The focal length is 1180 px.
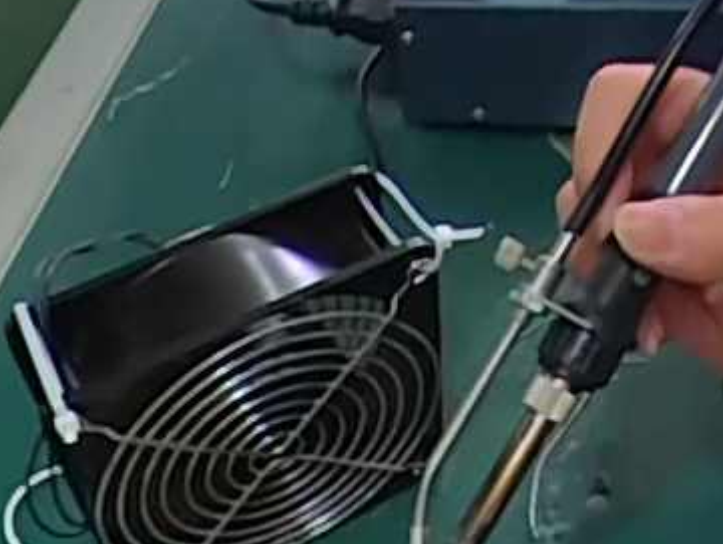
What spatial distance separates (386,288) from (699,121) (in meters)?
0.094

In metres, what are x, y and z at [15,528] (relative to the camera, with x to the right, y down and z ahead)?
(-0.125, 0.092, 0.417)

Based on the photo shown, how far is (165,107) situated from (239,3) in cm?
6.0

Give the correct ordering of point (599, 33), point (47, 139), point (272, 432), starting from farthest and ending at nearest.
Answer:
point (47, 139), point (599, 33), point (272, 432)

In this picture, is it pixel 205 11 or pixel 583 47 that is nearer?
pixel 583 47

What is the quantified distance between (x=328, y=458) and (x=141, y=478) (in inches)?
2.63

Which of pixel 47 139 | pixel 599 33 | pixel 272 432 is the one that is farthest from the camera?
pixel 47 139

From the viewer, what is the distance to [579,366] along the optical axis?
29.5 cm

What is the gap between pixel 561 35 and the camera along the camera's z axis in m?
0.472

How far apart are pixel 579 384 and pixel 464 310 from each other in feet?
0.512

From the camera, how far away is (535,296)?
29.6 cm

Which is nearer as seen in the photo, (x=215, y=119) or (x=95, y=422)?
(x=95, y=422)

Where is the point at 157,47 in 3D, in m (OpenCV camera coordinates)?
(-0.098, -0.108, 0.563)

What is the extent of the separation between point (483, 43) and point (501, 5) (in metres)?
0.019

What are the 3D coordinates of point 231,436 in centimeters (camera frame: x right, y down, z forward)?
(-3.8, 4.8, 34.3)

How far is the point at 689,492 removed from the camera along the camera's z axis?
0.412 metres

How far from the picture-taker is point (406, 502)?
16.21 inches

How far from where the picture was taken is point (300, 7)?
498 mm

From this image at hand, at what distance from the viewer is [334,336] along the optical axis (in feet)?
1.107

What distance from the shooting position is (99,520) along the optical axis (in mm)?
342

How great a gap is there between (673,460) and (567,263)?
0.487ft

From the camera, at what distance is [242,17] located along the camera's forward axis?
1.808ft

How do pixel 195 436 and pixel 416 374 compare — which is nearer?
pixel 195 436
